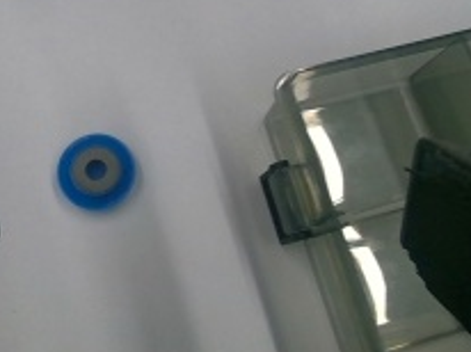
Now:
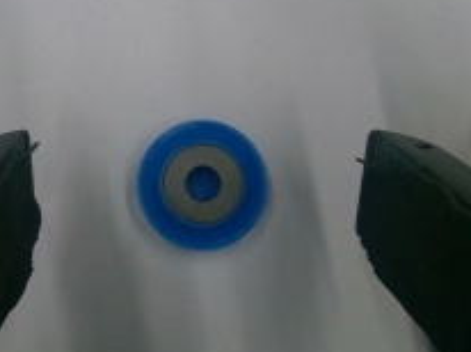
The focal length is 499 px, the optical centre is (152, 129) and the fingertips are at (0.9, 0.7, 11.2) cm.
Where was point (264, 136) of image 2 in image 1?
[134, 141]
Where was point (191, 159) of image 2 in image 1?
[88, 156]
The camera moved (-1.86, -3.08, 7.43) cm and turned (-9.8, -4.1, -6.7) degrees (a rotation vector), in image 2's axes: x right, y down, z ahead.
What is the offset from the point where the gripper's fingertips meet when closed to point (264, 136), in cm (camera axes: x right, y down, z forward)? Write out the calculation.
Match in image 1: (134, 141)
Lens distortion: small
With the camera's turn undone = (134, 141) rotated by (9.8, 4.1, 6.7) degrees = (173, 55)
Disparity in x = 173 - 264 = -91 px
Pixels from centre = 173 - 152 = 21 px
Depth = (focal length * move right - pixels from centre * move ahead) / disparity = (499 * (-1.86) - 21 * 7.43) / (-91) = (-928.14 - 156.03) / (-91) = -1084.17 / (-91) = 11.9 cm
Right of the camera = (x - centre x) * depth / focal length = (264 - 152) * 11.9 / 499 = 2.7 cm
Down from the camera = (y - centre y) * depth / focal length = (136 - 129) * 11.9 / 499 = 0.2 cm
Offset = (right, down, depth) - fingertips = (2.7, 0.2, 11.9) - (0.9, 0.7, 11.2) = (1.8, -0.5, 0.7) cm
Between the fingers? maybe
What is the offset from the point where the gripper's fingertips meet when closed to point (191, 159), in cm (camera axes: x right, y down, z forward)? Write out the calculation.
Match in image 1: (88, 156)
Lens distortion: small
With the camera's turn undone = (88, 156) rotated by (9.8, 4.1, 6.7) degrees = (126, 65)
Disparity in y = 65 - 159 = -94 px
Pixels from centre = 65 - 129 = -64 px
Depth = (focal length * move down - pixels from centre * move ahead) / disparity = (499 * (-3.08) - (-64) * 7.43) / (-94) = (-1536.92 - (-475.52)) / (-94) = -1061.4 / (-94) = 11.3 cm
Right of the camera = (x - centre x) * depth / focal length = (191 - 152) * 11.3 / 499 = 0.9 cm
Down from the camera = (y - centre y) * depth / focal length = (159 - 129) * 11.3 / 499 = 0.7 cm
Offset = (right, down, depth) - fingertips = (0.9, 0.7, 11.3) - (0.9, 0.7, 11.2) = (0.0, 0.0, 0.1) cm
Between the fingers? yes
